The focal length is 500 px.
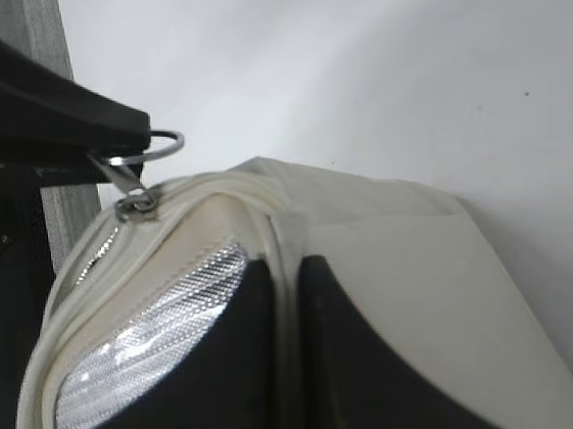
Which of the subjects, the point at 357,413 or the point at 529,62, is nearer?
the point at 357,413

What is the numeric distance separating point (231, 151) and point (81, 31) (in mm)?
242

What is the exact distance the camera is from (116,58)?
0.414m

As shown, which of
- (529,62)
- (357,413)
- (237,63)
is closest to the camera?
(357,413)

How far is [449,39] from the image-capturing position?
23.0cm

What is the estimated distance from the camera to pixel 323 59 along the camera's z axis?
276 mm

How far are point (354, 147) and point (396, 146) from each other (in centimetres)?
2.4

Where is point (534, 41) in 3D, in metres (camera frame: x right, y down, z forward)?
(0.103, -0.072, 0.206)

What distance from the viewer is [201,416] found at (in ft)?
0.209

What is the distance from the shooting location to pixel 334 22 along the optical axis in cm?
27.3

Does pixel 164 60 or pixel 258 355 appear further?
pixel 164 60

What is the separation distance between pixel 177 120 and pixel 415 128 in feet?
0.607

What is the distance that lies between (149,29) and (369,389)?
0.378 m

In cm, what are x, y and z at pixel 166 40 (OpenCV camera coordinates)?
(-8.9, -13.0, 37.1)

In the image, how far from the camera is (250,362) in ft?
0.254

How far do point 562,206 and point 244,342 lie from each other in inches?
6.43

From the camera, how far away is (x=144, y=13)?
39.2 centimetres

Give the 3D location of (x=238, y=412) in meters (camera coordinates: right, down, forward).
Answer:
(-0.006, 0.025, 0.064)

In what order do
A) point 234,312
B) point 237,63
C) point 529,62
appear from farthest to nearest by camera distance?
point 237,63, point 529,62, point 234,312

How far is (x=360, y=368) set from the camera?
7.5cm

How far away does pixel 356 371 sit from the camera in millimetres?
74

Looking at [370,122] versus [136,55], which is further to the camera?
[136,55]

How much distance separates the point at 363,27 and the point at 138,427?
0.794 feet
